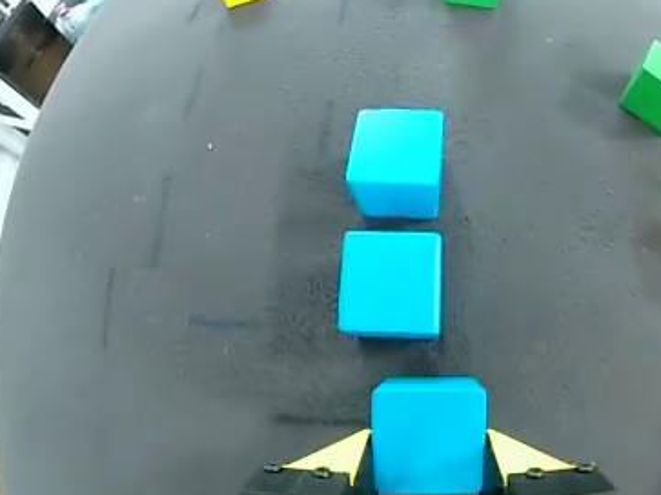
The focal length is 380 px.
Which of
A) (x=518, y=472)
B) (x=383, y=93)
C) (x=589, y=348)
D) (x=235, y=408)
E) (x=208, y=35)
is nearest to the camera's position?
(x=518, y=472)

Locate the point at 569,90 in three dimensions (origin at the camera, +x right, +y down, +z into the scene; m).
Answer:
(0.107, -0.080, 0.146)

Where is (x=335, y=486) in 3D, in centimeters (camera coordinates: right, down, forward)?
(-0.1, 5.1, 7.1)

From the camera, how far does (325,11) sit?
0.198 metres

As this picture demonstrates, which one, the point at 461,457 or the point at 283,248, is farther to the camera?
the point at 283,248

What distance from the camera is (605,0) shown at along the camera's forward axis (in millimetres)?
160

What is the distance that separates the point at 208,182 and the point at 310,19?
11.2 cm

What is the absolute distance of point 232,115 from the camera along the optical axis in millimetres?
188

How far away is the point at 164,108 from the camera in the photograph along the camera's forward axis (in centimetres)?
20.7

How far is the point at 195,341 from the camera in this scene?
6.15 inches

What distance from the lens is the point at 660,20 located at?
147mm

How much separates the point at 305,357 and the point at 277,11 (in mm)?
203

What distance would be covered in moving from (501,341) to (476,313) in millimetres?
14

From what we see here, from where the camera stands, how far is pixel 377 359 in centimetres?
13.4

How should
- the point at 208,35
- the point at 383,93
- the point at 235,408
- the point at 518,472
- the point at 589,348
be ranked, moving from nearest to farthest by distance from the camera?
the point at 518,472
the point at 589,348
the point at 235,408
the point at 383,93
the point at 208,35

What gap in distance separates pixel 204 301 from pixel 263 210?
4.6 centimetres

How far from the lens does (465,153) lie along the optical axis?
14.9 centimetres

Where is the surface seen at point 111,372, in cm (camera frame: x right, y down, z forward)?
(-11.5, 5.7, 16.5)

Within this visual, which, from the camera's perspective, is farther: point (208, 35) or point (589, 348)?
point (208, 35)

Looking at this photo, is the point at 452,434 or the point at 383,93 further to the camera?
the point at 383,93

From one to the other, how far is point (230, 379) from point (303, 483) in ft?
0.267

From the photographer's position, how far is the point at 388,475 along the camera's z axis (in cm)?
8.6

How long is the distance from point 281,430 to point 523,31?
0.730 feet
